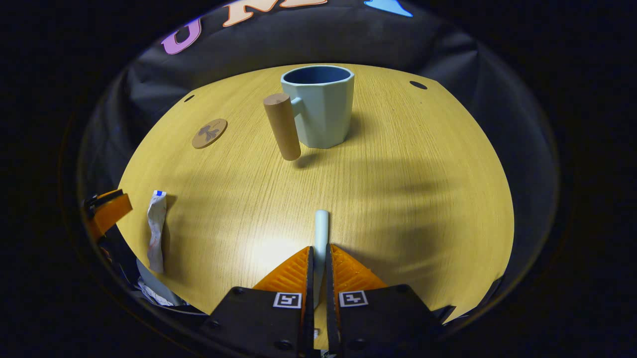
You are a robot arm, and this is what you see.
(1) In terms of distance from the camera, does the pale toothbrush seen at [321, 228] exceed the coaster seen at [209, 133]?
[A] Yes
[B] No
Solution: B
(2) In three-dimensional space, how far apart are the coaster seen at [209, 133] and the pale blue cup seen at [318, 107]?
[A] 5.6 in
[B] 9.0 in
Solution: B
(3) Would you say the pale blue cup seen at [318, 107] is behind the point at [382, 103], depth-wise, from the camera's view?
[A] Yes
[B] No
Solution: B
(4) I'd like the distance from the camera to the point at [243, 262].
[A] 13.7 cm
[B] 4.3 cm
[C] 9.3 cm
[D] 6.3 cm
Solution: A
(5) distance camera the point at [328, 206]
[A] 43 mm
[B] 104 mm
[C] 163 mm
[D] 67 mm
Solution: C
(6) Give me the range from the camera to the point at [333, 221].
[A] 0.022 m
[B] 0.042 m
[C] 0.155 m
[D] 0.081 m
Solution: C
